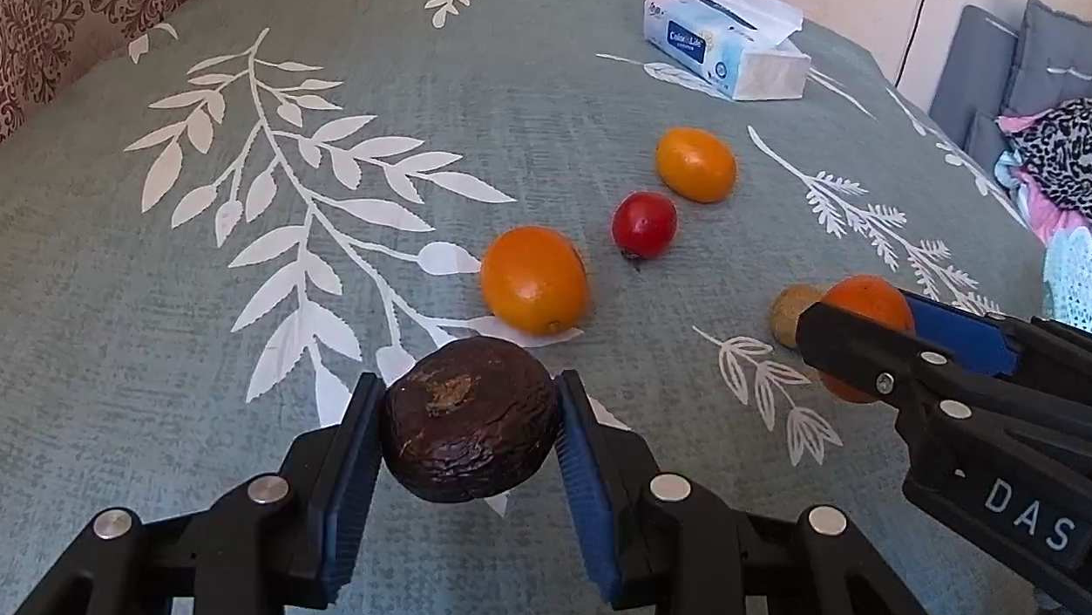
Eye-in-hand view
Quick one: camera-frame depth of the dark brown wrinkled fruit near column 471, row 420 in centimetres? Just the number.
10.2

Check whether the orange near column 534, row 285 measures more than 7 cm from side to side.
no

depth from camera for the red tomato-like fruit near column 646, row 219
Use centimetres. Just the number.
21.5

